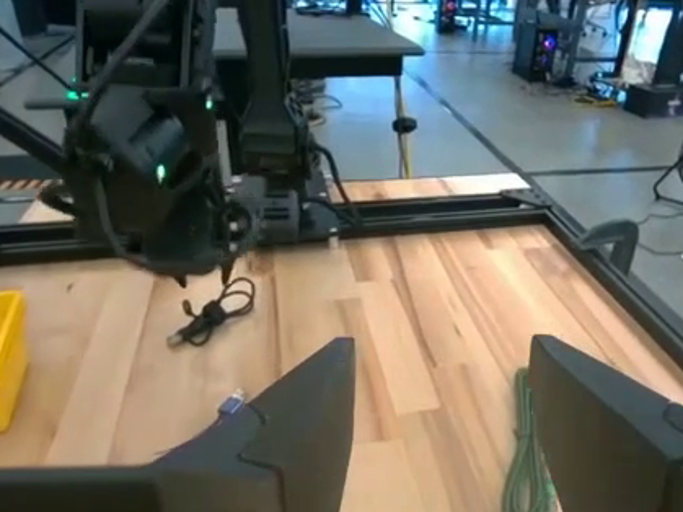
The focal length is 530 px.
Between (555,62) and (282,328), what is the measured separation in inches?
193.17

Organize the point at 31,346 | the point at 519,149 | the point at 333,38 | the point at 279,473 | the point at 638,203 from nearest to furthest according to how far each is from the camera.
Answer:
the point at 279,473 → the point at 31,346 → the point at 333,38 → the point at 638,203 → the point at 519,149

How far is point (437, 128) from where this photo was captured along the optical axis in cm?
372.9

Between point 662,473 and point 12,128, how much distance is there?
0.68m

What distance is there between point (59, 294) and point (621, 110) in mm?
4529

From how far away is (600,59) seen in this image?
4.44m

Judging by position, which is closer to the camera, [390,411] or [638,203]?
[390,411]

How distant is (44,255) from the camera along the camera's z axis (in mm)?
675

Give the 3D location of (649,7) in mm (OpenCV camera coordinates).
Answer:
(2442, -1976, 3968)

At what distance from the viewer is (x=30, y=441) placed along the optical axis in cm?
44.6

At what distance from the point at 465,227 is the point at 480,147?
285.8 centimetres

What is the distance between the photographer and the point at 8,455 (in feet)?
1.42

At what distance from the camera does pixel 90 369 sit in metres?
0.52

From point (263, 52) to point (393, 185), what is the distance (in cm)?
33.6

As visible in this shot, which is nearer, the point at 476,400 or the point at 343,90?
the point at 476,400

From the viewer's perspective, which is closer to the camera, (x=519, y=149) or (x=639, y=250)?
(x=639, y=250)

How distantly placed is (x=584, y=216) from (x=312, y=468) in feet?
9.32

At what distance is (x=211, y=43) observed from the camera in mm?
364

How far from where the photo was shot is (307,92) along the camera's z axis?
412.4cm

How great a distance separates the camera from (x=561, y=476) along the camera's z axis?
86mm

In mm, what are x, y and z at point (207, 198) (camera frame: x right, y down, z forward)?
(-100, -44, 416)

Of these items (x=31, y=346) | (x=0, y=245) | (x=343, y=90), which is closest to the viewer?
(x=31, y=346)

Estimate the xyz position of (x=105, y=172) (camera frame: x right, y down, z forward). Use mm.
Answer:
(-140, -50, 333)
